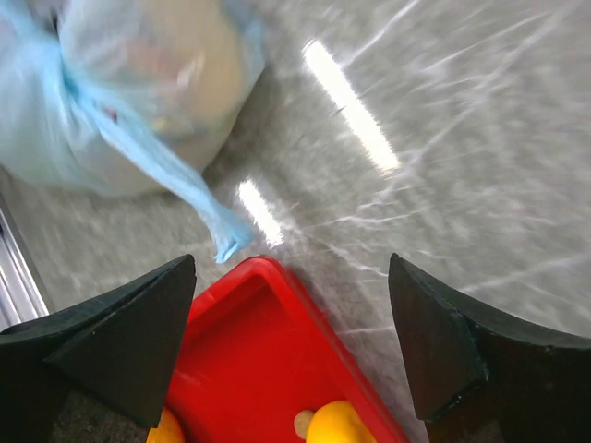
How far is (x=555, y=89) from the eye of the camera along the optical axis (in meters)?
0.295

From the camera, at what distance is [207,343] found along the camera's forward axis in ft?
1.259

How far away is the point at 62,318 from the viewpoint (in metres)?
0.083

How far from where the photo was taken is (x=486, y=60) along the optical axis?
0.310m

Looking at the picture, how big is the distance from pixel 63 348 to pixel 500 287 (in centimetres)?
32.4

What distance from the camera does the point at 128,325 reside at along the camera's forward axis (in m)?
0.094

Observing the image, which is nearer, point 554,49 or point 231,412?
point 554,49

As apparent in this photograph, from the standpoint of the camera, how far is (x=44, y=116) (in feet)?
0.869

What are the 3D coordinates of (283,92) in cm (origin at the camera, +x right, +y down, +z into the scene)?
(-1.9, -12.7, 36.2)

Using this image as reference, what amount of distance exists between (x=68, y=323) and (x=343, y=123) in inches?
11.97

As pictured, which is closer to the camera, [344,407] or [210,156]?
[344,407]

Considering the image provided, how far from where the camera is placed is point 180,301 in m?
0.132

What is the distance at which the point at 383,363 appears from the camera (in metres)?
0.336

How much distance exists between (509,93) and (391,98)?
9.7cm

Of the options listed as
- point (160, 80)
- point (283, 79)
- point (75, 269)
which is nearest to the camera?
point (160, 80)

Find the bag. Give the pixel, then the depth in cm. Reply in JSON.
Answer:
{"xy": [129, 83], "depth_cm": 25.8}

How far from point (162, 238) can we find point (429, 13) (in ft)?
1.146

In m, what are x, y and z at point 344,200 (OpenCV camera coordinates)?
(0.040, -0.018, 0.345)
